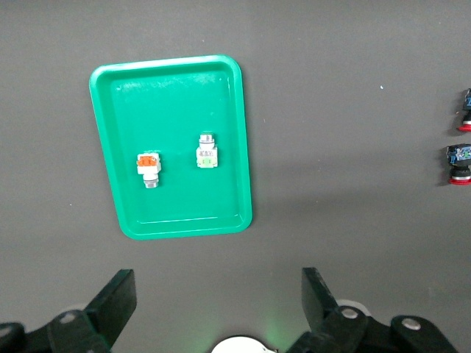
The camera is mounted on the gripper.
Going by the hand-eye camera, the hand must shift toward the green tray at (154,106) up.
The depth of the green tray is 52 centimetres.
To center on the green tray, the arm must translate left.
